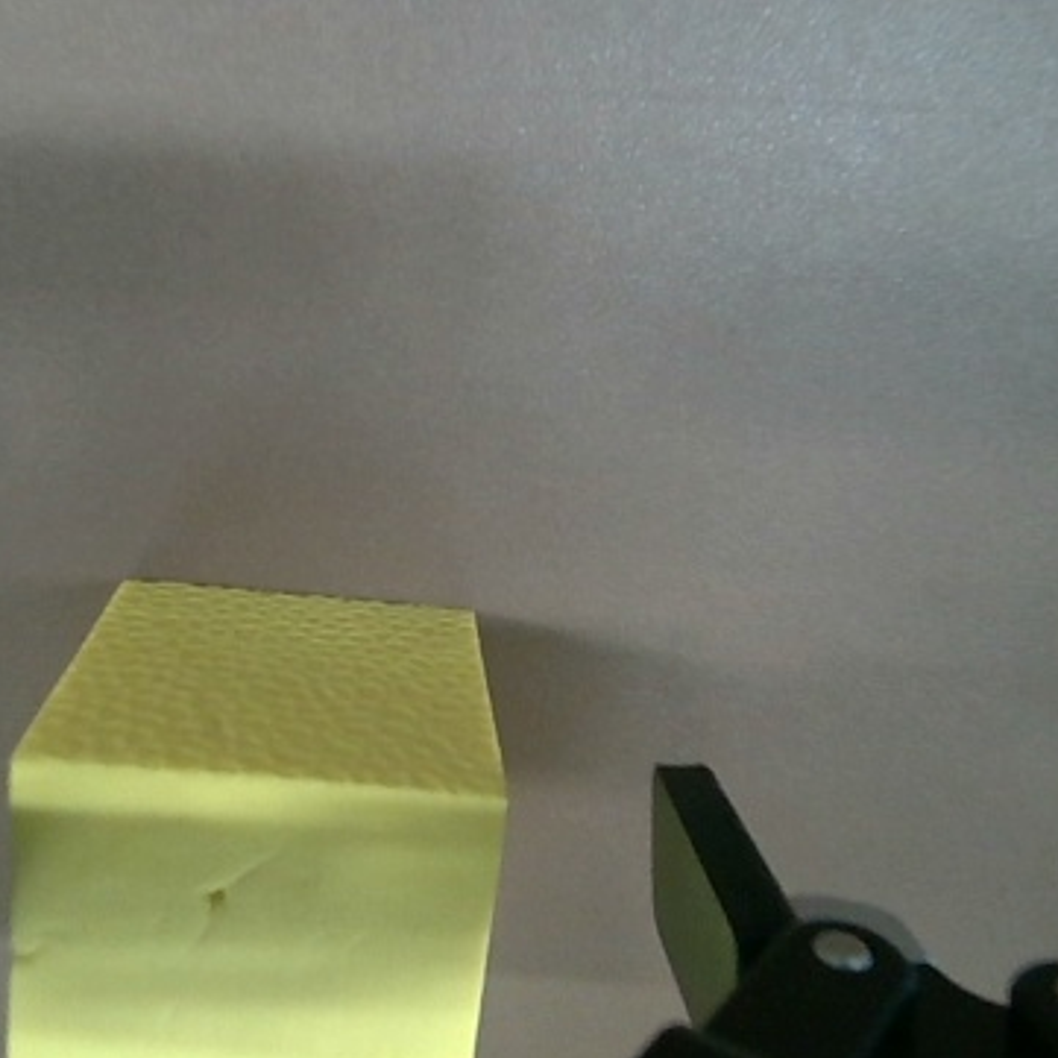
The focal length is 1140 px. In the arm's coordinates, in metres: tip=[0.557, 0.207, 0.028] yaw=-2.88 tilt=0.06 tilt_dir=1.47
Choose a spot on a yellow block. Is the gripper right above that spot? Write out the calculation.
Yellow block: at (262, 854)
Going straight down, the gripper lands at: (319, 789)
Gap right in the image ≈ -0.003 m
Gap up in the image ≈ 0.012 m (measured parallel to the ground, though from here the point appears below the landing spot)
Image right, in the arm's axes = (cos(yaw), sin(yaw)) = (cos(-2.88), sin(-2.88)) = (-0.966, -0.259)
Image up, in the arm's axes = (-sin(yaw), cos(yaw)) = (0.259, -0.966)
Move = gap right · image right + gap up · image up = -0.003 · (-0.966, -0.259) + 0.012 · (0.259, -0.966) = (0.006, -0.011) m
Goal = tip + move = (0.557, 0.207) + (0.006, -0.011) = (0.563, 0.196) m
Length of the move = √(0.006² + (-0.011)²) = 0.013 m
Lined up (within 0.02 m)? 0.013 < 0.02, so yes
